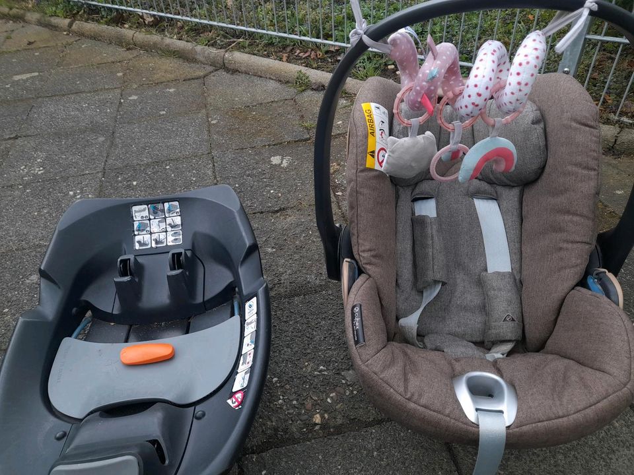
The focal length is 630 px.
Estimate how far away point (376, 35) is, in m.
0.77
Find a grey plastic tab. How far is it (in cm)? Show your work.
Position in the image: (144, 382)
Edge pixels: (48, 387), (237, 354)
Apparent size = √((237 − 48)² + (387 − 354)²) = 192 px
Actual size ≈ 29.8 cm
Depth = focal length × actual size ÷ apparent size = 630 × 29.8 ÷ 192 = 97.8 cm
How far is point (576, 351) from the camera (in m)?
0.90
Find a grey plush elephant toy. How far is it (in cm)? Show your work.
Position in the image: (409, 153)
Edge pixels: (387, 174), (432, 133)
Apparent size = √((432 − 387)² + (174 − 133)²) = 61 px
Actual size ≈ 8.8 cm
Depth = focal length × actual size ÷ apparent size = 630 × 8.8 ÷ 61 = 90.9 cm
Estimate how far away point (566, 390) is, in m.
0.83
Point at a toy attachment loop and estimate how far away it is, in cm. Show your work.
Position in the image: (398, 107)
Edge pixels: (394, 99), (430, 116)
Apparent size = √((430 − 394)² + (116 − 99)²) = 40 px
Actual size ≈ 5.3 cm
Depth = focal length × actual size ÷ apparent size = 630 × 5.3 ÷ 40 = 83.5 cm
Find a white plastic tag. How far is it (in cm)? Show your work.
Position in the image: (376, 134)
Edge pixels: (375, 103), (378, 169)
Apparent size = √((378 − 375)² + (169 − 103)²) = 66 px
Actual size ≈ 10.5 cm
Depth = focal length × actual size ÷ apparent size = 630 × 10.5 ÷ 66 = 100.2 cm
